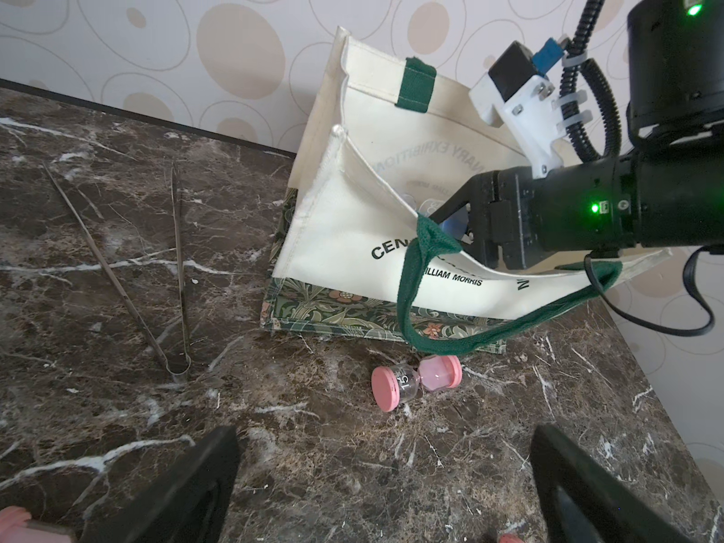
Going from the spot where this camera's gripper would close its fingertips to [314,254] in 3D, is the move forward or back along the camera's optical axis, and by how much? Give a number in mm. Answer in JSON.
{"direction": "forward", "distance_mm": 155}

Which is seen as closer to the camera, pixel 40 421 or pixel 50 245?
pixel 40 421

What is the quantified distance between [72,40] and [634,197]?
0.575 m

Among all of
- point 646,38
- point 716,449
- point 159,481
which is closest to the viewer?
point 159,481

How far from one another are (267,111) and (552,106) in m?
0.398

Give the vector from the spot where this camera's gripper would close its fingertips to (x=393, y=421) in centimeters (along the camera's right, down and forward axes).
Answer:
(2.8, 10.1, 23.3)

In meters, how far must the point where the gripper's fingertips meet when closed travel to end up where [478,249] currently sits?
0.163

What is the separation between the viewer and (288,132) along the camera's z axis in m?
0.498

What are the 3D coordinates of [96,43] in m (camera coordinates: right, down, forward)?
(-0.311, -0.252, 0.381)

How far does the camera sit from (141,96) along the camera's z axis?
1.415ft

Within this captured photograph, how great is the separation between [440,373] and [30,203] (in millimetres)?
441

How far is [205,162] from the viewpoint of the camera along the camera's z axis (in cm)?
41.8

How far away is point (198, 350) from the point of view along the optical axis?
11.74 inches

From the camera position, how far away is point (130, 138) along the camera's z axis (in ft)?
1.296

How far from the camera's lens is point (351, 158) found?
0.169 m

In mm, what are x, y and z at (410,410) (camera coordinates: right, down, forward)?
(56, 147, 341)

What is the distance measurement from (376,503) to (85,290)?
1.052 feet

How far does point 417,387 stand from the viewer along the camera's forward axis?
32.7 centimetres

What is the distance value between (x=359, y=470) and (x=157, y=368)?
20.2cm

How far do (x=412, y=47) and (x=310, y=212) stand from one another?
35.2cm

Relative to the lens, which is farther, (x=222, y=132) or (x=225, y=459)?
(x=222, y=132)

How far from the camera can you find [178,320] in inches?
12.03

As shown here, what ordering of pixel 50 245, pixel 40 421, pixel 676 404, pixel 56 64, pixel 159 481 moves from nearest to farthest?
pixel 159 481
pixel 40 421
pixel 50 245
pixel 56 64
pixel 676 404

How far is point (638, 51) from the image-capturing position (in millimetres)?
151

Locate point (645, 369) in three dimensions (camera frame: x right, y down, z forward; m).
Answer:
(0.587, 0.189, 0.586)

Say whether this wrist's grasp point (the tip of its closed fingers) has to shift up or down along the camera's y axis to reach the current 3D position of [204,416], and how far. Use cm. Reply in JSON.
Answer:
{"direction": "down", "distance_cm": 6.7}
